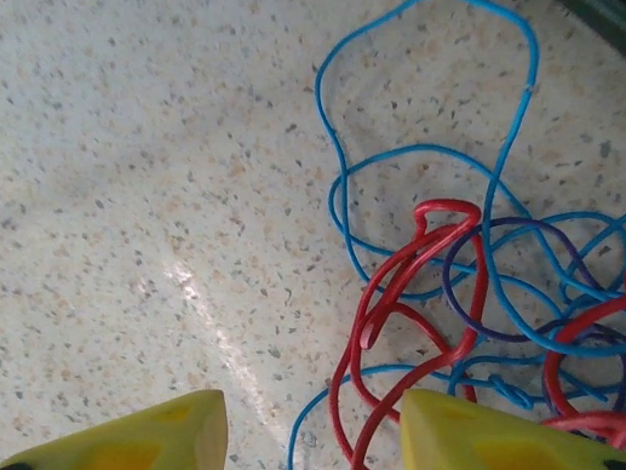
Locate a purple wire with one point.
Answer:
(528, 222)

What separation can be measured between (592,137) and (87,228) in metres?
0.179

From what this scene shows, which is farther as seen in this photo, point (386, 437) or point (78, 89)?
point (78, 89)

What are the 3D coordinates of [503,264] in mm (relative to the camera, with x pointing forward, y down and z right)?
(143, 9, 57)

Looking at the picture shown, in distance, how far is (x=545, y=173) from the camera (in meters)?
0.142

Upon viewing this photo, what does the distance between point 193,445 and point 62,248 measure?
146 millimetres

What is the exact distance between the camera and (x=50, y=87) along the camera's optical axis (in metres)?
0.195

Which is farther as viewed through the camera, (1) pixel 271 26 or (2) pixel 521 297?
(1) pixel 271 26

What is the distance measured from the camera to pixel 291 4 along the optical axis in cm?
16.8

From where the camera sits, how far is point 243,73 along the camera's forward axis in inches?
6.74

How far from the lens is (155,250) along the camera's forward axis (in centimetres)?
17.6

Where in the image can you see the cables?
[486,292]

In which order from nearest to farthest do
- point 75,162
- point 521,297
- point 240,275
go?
1. point 521,297
2. point 240,275
3. point 75,162

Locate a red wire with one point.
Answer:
[448,211]

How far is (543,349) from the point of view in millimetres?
138

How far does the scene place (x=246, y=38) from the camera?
17.2cm

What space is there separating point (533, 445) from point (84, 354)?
16.6cm

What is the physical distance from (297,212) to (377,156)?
0.033 m

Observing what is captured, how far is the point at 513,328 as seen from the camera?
0.463ft

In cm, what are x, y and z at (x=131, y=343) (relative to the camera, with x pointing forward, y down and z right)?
(17.6, 4.1, -6.8)

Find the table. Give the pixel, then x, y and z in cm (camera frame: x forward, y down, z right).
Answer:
(75, 147), at (18.9, -3.6, -9.6)
